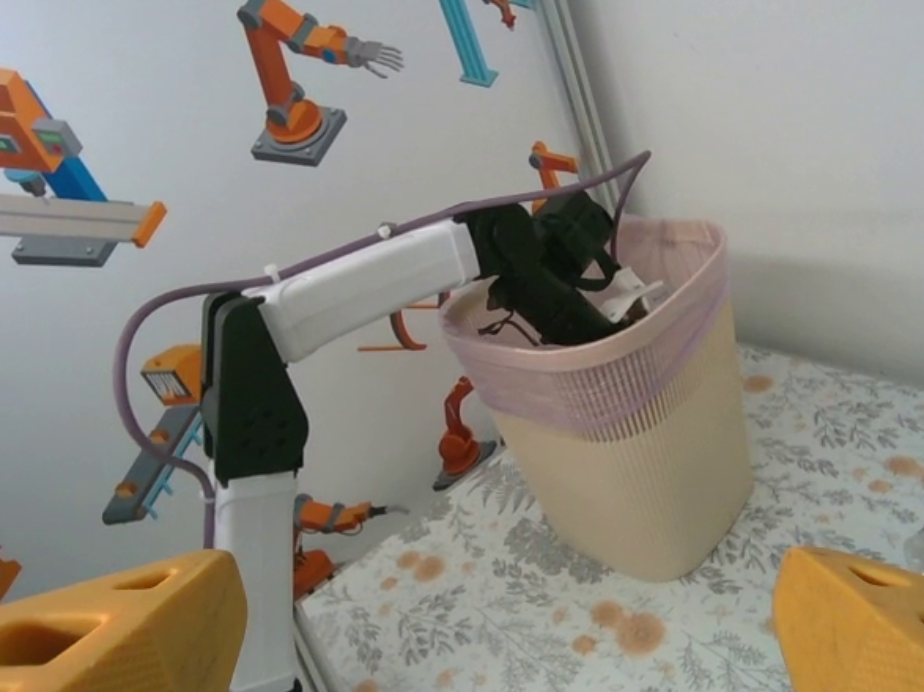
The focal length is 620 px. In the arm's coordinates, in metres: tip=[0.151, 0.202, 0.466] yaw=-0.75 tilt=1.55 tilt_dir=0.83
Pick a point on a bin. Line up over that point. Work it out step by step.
Bin: at (630, 404)
Where the gripper would land: below the picture
Offset right in the picture: about 0.031 m
Offset up in the picture: about 0.367 m
Picture right, in the arm's axes = (cos(yaw), sin(yaw)) = (cos(-0.75), sin(-0.75)) = (0.732, -0.682)
Picture up, in the arm's axes = (-sin(yaw), cos(yaw)) = (0.682, 0.732)
Move = offset right * picture right + offset up * picture up = 0.031 * (0.732, -0.682) + 0.367 * (0.682, 0.732) = (0.273, 0.248) m
New position = tip + move = (0.151, 0.202) + (0.273, 0.248) = (0.424, 0.450) m
Length of the move = sqrt(0.273^2 + 0.248^2) = 0.369 m
Lined up before moving (within 0.02 m)? 0.369 >= 0.02, so no
